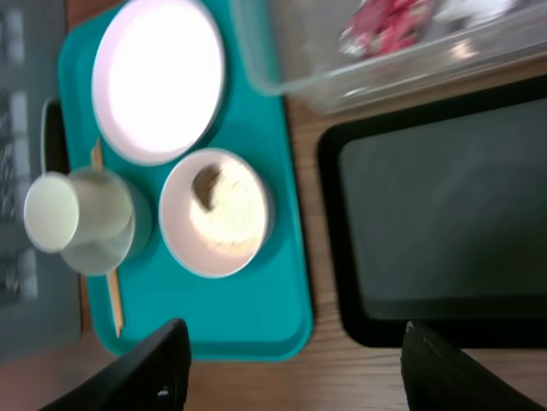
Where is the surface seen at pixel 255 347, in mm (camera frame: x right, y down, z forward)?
(-18, 149, 389)

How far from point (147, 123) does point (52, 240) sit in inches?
6.30

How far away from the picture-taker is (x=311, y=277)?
361 mm

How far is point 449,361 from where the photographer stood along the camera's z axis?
0.068 m

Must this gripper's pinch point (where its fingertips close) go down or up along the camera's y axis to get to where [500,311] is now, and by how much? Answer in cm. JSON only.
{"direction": "down", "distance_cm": 5.1}

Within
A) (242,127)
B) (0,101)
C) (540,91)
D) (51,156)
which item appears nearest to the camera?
(540,91)

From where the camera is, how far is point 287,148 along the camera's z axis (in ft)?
1.165

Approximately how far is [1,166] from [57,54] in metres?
0.164

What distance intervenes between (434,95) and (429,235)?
4.66 inches

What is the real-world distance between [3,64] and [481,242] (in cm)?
54.0

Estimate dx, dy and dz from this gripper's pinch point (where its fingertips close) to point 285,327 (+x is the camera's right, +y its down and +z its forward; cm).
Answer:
(0.7, 8.9, 28.1)

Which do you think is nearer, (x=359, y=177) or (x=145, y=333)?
(x=359, y=177)

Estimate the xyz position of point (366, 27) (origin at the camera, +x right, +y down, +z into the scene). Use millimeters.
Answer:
(76, -145, 297)

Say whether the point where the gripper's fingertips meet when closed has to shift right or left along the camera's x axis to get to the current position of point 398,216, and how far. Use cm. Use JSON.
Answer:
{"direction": "right", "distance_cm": 10.5}

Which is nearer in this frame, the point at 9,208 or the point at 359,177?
the point at 359,177

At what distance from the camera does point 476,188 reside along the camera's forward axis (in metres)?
0.290

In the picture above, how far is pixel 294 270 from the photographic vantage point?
1.207 ft

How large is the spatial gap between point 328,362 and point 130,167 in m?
0.320

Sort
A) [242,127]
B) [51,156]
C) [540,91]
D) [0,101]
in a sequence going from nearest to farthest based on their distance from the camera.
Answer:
[540,91] → [242,127] → [0,101] → [51,156]

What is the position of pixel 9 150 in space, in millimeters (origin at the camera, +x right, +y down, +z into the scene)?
(-309, -65, 449)

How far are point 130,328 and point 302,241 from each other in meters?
0.268

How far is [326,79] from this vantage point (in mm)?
245

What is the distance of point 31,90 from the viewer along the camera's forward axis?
46.8 cm

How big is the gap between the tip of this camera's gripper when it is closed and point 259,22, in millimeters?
250

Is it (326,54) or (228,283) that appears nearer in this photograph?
(326,54)

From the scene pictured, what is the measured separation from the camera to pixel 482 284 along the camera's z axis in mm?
291

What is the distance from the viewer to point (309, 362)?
14.42 inches
